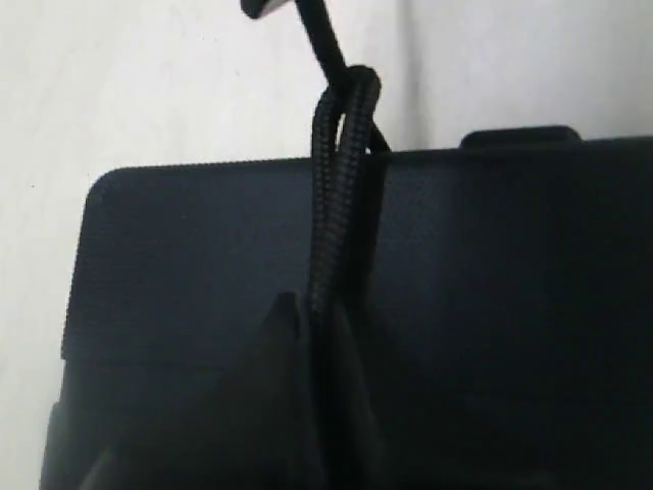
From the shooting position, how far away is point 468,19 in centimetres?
20.7

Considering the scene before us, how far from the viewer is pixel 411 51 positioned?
211 millimetres

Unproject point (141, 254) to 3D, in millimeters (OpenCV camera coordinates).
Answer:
(-54, 10, 148)

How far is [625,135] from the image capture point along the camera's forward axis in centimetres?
17.5

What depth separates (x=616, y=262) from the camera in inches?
4.36

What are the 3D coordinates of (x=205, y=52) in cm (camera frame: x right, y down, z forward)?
(-5.8, -8.3, 24.6)

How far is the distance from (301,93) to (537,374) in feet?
0.508

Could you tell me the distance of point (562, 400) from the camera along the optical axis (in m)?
0.108

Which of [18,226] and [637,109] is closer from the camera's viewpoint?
[637,109]

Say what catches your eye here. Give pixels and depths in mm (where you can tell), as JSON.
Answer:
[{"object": "black cord", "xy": [336, 204]}, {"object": "lid", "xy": [183, 256], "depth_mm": 144}]

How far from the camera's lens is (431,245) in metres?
0.123

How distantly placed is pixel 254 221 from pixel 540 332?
7.7cm

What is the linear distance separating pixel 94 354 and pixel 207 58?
0.155 m

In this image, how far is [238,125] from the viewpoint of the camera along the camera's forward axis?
0.229 meters

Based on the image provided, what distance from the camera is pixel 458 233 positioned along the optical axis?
12.2cm

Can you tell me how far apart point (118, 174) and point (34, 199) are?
0.126m

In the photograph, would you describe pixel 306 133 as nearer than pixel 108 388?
No

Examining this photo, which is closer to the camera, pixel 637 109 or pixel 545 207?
pixel 545 207
